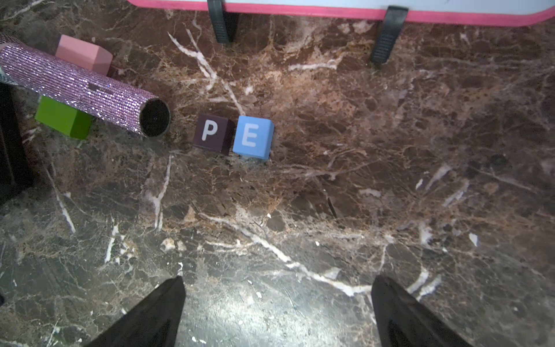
> In a mirror-image copy of this photo, is the blue cube @ (255, 129) to the left or right of the glittery purple tube?
left
> With a barrier placed midway between the green block @ (70, 121) and the blue cube @ (255, 129), which side of it in the image, right or left, would the arm reach to grab the green block @ (70, 121)?
left
> Pushing the glittery purple tube from its left side in the image, would it travel toward the edge or the middle of the photo?
the middle
